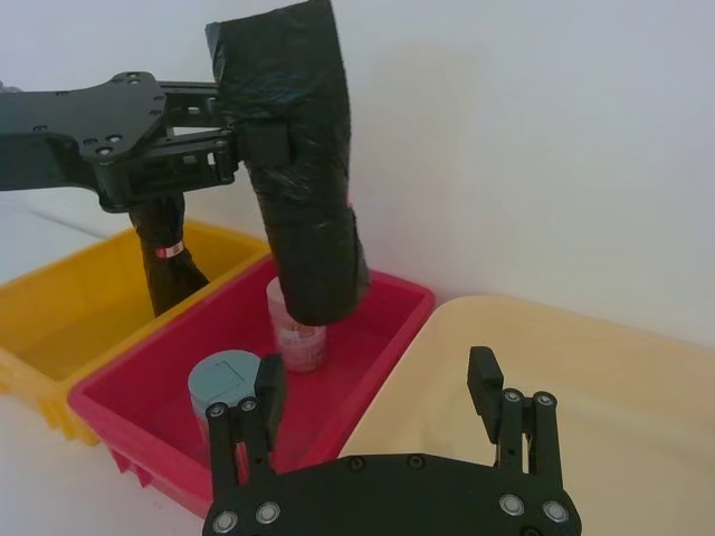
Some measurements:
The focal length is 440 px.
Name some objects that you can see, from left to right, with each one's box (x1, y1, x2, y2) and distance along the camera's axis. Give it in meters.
1. yellow plastic bin: [0, 220, 269, 444], 0.447 m
2. red plastic bin: [69, 259, 435, 517], 0.337 m
3. container with grey lid: [188, 350, 260, 440], 0.285 m
4. clear plastic cup: [266, 278, 326, 372], 0.385 m

